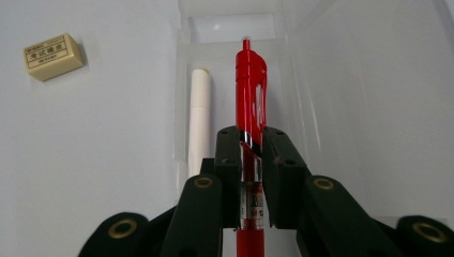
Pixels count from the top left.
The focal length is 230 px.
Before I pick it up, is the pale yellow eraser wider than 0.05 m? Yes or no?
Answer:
no
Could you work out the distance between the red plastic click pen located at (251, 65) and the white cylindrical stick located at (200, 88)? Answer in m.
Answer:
roughly 0.055 m
